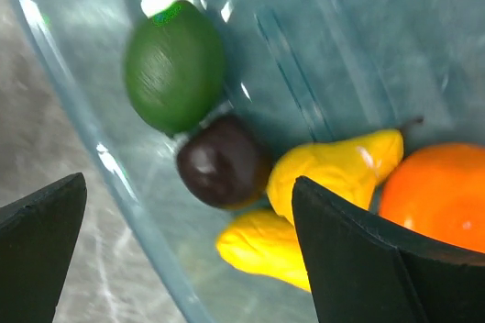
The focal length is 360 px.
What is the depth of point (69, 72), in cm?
30.3
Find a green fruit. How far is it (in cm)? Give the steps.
Position in the image: (174, 63)
Opposite edges: (134, 108), (214, 28)
Size in the image = √((214 − 134)² + (108 − 28)²) = 113 px
Actual size ≈ 7.2 cm
Distance = focal length × actual size ÷ size in the image = 360 × 7.2 ÷ 113 = 22.9 cm
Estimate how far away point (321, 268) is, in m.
0.11
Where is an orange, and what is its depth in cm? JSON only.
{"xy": [433, 194], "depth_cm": 20.2}
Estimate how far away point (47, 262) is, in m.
0.11
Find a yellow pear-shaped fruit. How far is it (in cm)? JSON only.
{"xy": [351, 166], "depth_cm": 21.2}
